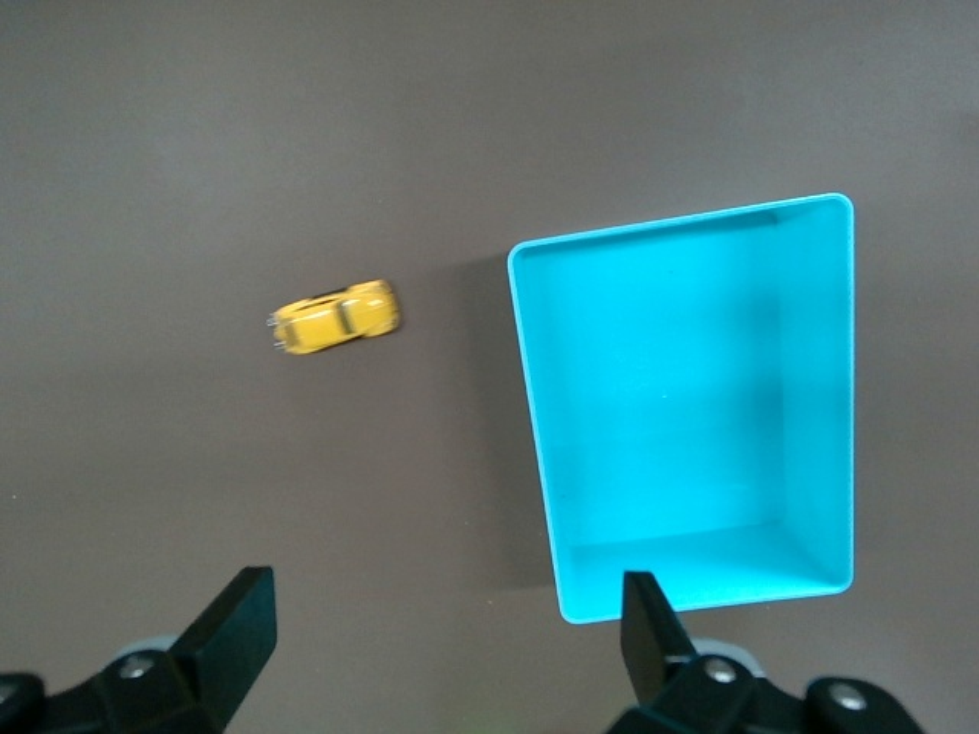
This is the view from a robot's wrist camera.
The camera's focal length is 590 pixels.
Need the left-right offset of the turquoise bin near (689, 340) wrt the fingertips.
19.0 centimetres right

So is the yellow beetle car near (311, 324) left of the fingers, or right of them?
Left

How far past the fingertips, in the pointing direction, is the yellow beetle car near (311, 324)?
Roughly 36.6 centimetres

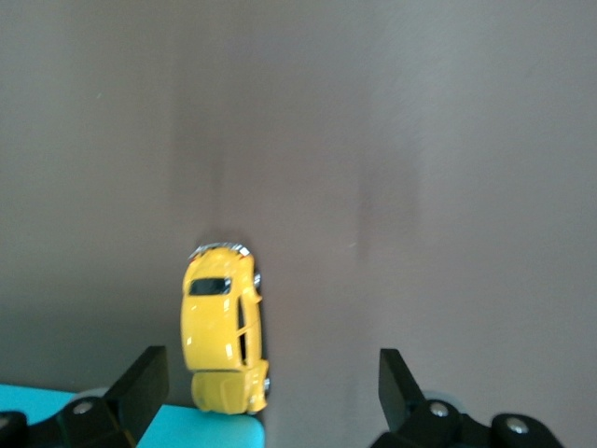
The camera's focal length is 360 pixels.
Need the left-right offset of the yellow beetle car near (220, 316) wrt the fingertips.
3.5 centimetres left

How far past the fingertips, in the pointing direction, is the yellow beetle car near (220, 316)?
Roughly 4.3 centimetres

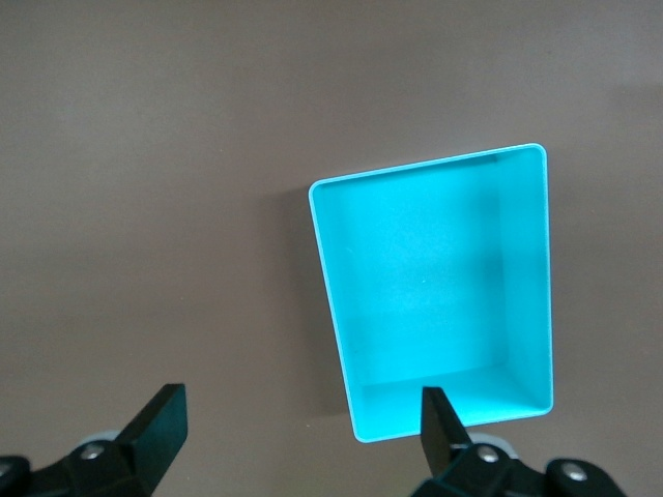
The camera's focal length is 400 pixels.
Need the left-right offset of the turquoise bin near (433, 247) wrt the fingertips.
14.4 centimetres right

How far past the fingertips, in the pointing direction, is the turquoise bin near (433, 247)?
Roughly 36.4 centimetres

